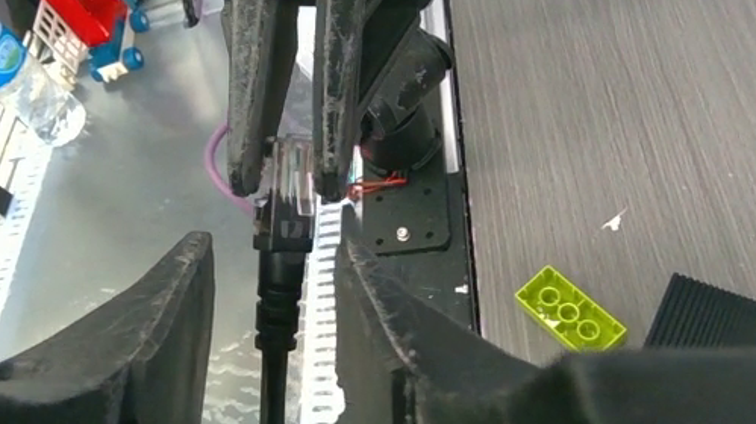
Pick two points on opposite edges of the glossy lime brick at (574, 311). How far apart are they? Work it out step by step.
Real span ≈ 3.3 cm
Edge pixels: (555, 335), (587, 297)
Apparent span = sqrt((587 - 555)^2 + (335 - 297)^2) = 50 px
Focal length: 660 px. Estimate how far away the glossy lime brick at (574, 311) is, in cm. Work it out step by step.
Depth = focal length * real span / apparent span = 660 * 3.3 / 50 = 43.6 cm
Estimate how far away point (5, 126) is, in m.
0.85
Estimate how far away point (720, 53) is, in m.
0.50
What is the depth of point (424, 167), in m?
0.54
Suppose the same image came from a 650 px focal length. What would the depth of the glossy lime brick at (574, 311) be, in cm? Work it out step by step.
Depth = focal length * real span / apparent span = 650 * 3.3 / 50 = 42.9 cm
